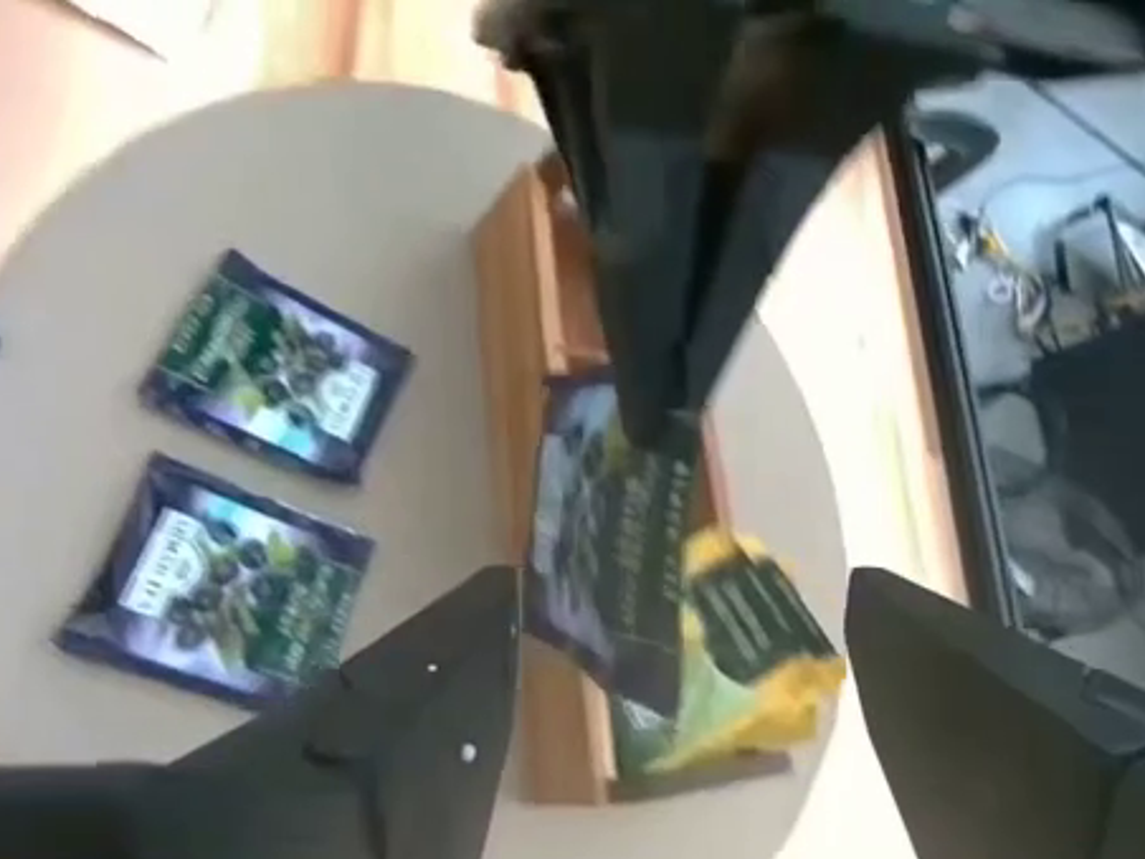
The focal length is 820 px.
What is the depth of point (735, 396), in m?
0.426
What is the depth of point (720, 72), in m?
0.115
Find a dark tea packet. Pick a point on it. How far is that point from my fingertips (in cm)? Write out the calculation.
Where the fingertips would meet: pixel (699, 598), depth: about 10.9 cm
Dark tea packet: pixel (214, 606), depth: about 25.2 cm
Forward = object depth - fingertip depth = 25.2 - 10.9 = 14.3 cm
Right of the fingertips: about -13.5 cm
Down from the fingertips: about 2.7 cm
Straight-line distance = sqrt(forward^2 + right^2 + down^2) = sqrt(14.3^2 + (-13.5)^2 + 2.7^2) = 19.9 cm
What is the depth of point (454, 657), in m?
0.077
